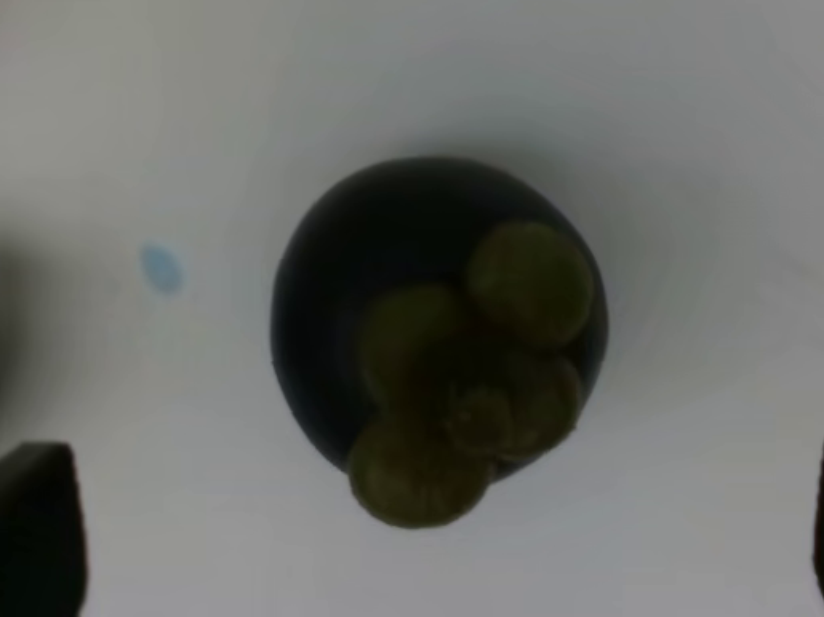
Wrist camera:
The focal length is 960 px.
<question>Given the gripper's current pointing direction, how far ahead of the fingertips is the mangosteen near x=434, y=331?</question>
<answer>1.6 inches</answer>
